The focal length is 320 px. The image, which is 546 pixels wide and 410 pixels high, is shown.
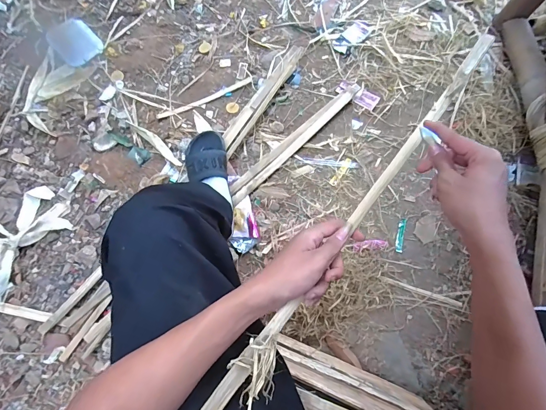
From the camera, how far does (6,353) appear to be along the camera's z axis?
0.820 m

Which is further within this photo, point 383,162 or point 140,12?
point 140,12

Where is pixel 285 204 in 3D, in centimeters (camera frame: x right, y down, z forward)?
(3.6, -0.2, 88.2)

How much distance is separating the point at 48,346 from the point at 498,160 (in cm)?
100.2

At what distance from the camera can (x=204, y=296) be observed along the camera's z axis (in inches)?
15.51

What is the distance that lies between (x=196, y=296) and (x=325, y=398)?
265 mm

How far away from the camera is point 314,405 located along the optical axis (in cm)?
47.3

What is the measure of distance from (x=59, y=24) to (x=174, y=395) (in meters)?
1.188

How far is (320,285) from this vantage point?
37.8 cm

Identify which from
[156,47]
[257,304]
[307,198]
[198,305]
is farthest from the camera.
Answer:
[156,47]

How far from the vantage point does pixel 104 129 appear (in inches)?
37.17

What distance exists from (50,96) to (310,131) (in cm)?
79.9

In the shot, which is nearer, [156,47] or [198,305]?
[198,305]

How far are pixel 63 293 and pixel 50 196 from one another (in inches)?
10.96

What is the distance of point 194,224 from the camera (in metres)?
0.404

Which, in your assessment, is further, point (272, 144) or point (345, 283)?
point (272, 144)

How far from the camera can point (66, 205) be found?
907mm

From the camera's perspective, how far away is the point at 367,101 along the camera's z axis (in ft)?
3.091

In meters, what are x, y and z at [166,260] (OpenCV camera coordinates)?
(-0.123, 0.064, 0.372)

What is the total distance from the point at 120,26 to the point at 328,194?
83.8cm

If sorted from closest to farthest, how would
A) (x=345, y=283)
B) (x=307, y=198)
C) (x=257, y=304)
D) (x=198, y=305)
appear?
1. (x=257, y=304)
2. (x=198, y=305)
3. (x=345, y=283)
4. (x=307, y=198)

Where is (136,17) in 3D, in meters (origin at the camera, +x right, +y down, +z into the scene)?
(-0.436, -0.598, 1.027)

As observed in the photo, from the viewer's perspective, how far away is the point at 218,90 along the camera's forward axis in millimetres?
962
